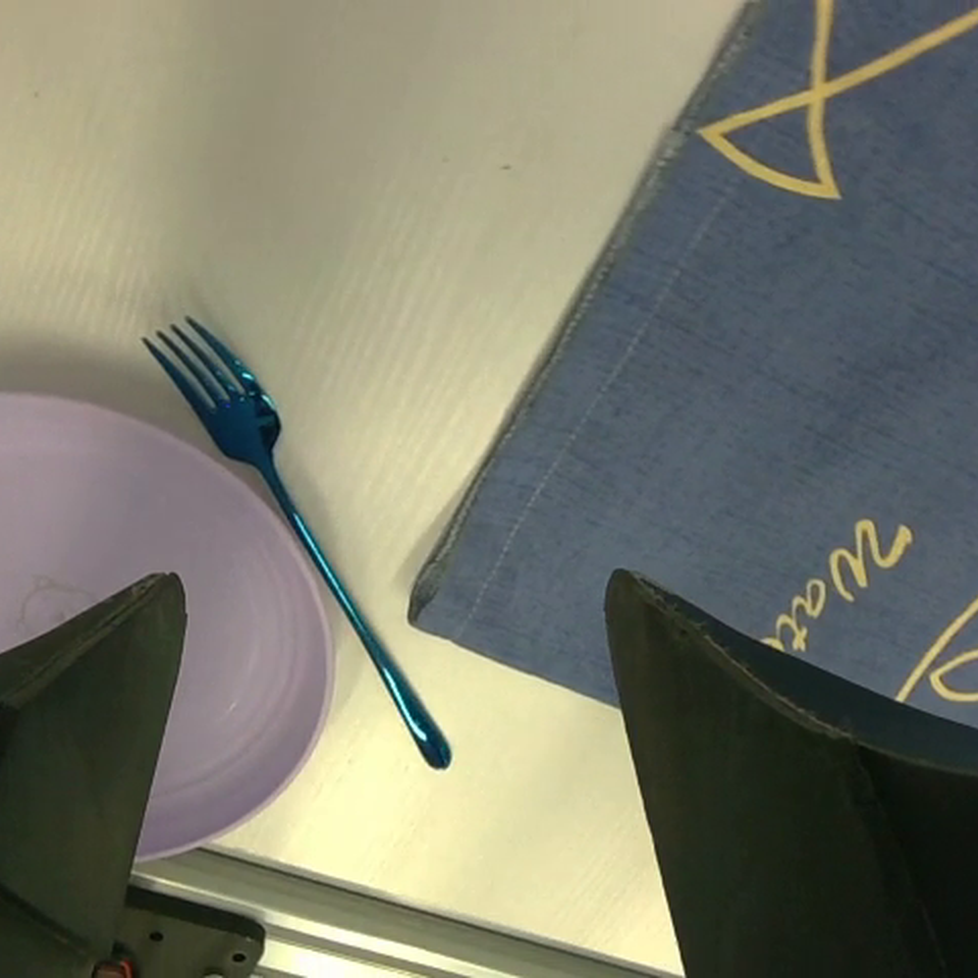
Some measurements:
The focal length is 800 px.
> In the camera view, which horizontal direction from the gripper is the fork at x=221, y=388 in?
left
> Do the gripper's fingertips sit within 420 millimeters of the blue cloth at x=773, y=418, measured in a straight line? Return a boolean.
True
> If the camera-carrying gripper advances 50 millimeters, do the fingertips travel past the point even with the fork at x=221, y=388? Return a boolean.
False
